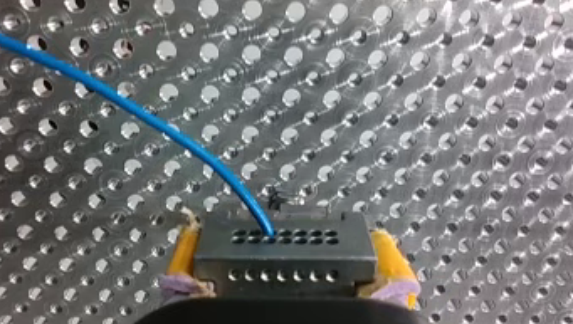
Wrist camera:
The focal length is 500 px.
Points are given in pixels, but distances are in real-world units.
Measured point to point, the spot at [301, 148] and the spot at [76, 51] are 118 millimetres apart.
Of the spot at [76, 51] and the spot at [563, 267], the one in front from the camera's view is the spot at [76, 51].
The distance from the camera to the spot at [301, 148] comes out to 259 millimetres.
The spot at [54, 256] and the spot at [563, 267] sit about 286 millimetres from each other.
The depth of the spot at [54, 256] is 279 millimetres.
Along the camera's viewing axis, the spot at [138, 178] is 263 millimetres out.
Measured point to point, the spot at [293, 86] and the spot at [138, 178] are 94 millimetres apart.
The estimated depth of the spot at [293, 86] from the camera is 248 millimetres.
